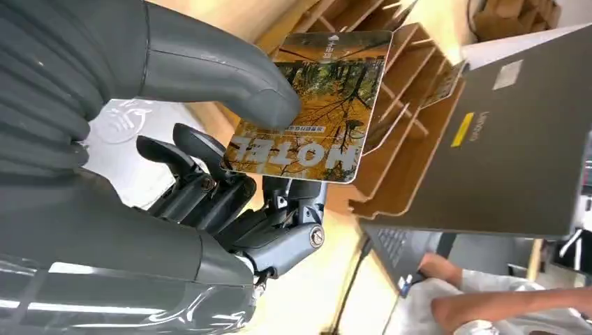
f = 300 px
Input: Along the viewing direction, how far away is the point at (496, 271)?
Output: Around 246.0 cm
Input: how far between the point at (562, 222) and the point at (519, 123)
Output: Around 16.1 cm
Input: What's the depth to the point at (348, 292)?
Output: Around 44.8 cm
